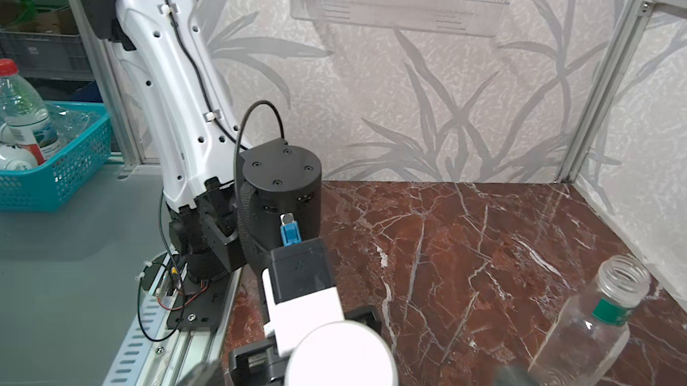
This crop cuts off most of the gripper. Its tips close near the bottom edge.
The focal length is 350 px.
**Question:** fingertips to the label seen at [612, 314], forward component along the gripper's pointing direction only? No need to be exact. Write numbers in words.
**Answer:** Twenty centimetres

**Question:** how far left or right do the fingers have to go to be in line with the label seen at [612, 314]
No need to be exact. Write numbers in words.
**Answer:** Twenty-five centimetres right

**Question:** Am I, at my fingertips, closer than 1 centimetre to the white cap seen at [340, 368]? (Y/N)
**Answer:** N

